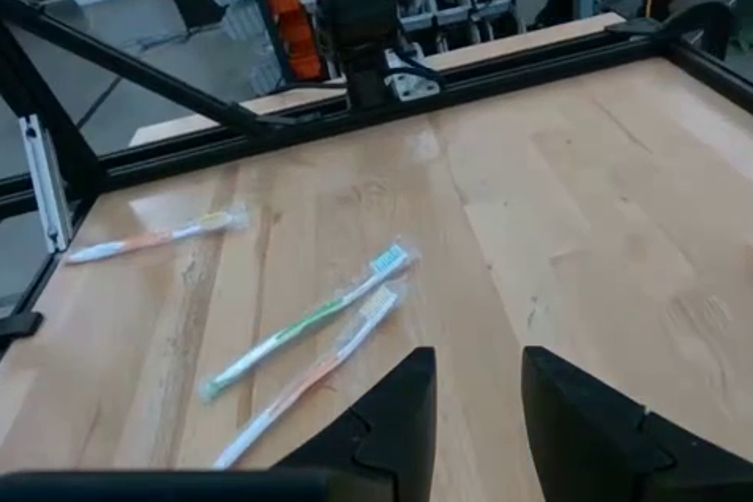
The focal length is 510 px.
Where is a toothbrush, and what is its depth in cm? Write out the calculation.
Pixel: (397, 258)
Edges: (199, 392), (408, 249)
Span in the image = √((408 - 199)² + (392 - 249)²) = 253 px
Real span ≈ 19.0 cm
Depth = focal length × real span / span in the image = 510 × 19.0 / 253 = 38.3 cm
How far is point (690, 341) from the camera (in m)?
0.322
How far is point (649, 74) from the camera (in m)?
0.600
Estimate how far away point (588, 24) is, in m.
0.722
